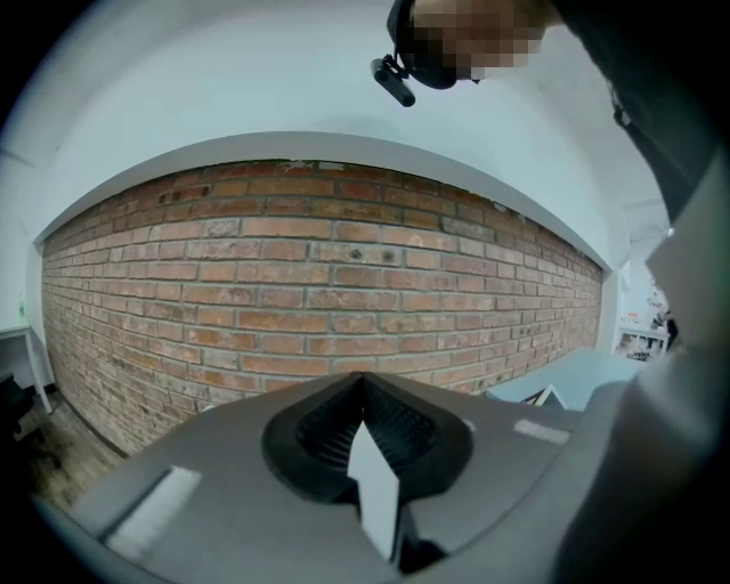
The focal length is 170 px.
Operator: Give the depth of the surface at (434, 163) relative to the camera. Tell me briefly.
Robot: Somewhere near 33.7 cm.
Operator: depth of the surface at (488, 226)
Tell me briefly.
Robot: 49.3 cm.
Operator: the surface at (364, 233) vs the surface at (396, 394), which is further away
Answer in a sentence.
Robot: That's the surface at (364, 233).
